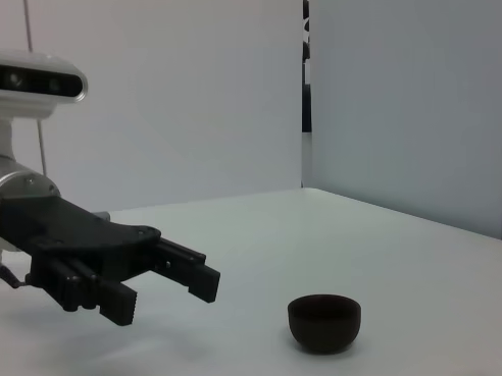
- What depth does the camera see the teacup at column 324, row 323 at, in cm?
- approximately 40.9 centimeters
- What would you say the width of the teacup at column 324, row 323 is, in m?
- approximately 0.049 meters
